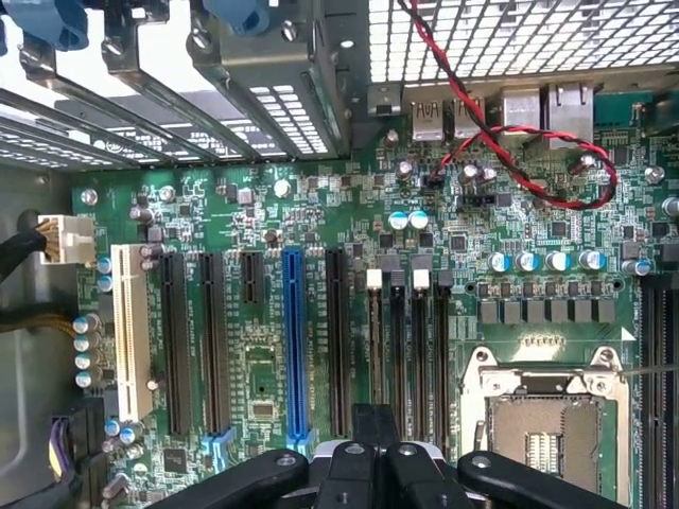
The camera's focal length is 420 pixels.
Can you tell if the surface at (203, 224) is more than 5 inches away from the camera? yep
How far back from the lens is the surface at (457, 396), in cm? 20.0 centimeters
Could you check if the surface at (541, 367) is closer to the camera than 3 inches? nope
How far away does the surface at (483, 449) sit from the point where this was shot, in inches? 7.8 inches
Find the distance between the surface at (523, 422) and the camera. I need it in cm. 19.7 centimeters
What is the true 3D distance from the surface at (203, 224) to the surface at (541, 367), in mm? 178 millimeters
